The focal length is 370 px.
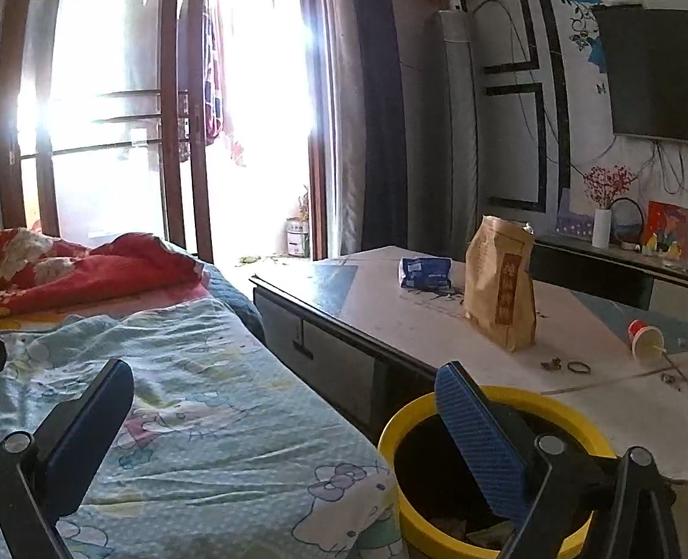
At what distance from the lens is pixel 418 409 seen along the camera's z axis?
1.367 feet

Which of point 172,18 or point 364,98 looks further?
point 364,98

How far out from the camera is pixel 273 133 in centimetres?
258.1

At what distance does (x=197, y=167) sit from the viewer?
172.3 centimetres

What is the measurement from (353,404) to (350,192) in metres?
1.286

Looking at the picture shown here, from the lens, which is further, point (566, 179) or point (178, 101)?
point (566, 179)

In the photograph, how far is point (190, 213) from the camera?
1779mm

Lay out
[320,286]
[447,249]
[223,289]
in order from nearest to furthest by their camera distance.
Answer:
1. [223,289]
2. [320,286]
3. [447,249]

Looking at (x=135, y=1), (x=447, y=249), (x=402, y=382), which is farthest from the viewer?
(x=447, y=249)

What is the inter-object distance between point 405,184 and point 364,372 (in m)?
1.574

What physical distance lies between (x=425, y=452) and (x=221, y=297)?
0.660m

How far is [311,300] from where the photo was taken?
40.16 inches

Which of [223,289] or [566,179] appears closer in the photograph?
[223,289]

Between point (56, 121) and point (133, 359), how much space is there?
159.6cm

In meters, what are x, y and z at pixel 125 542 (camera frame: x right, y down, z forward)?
(-0.128, 0.172, 0.161)

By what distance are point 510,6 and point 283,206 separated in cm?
241.4

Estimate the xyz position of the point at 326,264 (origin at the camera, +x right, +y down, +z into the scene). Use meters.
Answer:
(-0.063, -0.056, 1.374)

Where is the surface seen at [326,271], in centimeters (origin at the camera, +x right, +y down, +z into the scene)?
(-6.1, -2.7, 129.5)

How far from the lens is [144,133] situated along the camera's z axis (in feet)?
5.016

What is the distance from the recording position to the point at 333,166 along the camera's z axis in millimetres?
2004

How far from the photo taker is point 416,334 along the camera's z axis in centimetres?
80.6

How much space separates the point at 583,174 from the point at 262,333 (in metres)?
2.015

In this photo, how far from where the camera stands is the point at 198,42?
5.040 ft
